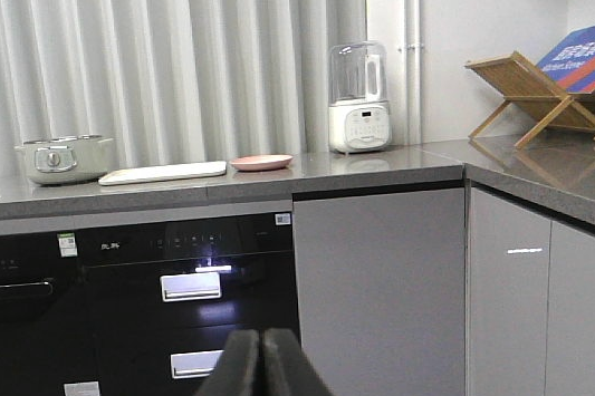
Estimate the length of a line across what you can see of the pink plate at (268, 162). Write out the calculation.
True size: about 18.9 cm
Endpoints: (230, 162), (290, 162)
Apparent size = 290 - 230 = 60 px
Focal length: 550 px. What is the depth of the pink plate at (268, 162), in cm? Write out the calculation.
Depth = focal length * true size / apparent size = 550 * 18.9 / 60 = 173.2 cm
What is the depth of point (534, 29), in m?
1.964
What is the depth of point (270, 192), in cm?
146.4
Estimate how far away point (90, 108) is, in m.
2.030
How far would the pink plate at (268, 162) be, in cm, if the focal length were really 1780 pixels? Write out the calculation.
Depth = focal length * true size / apparent size = 1780 * 18.9 / 60 = 560.7 cm
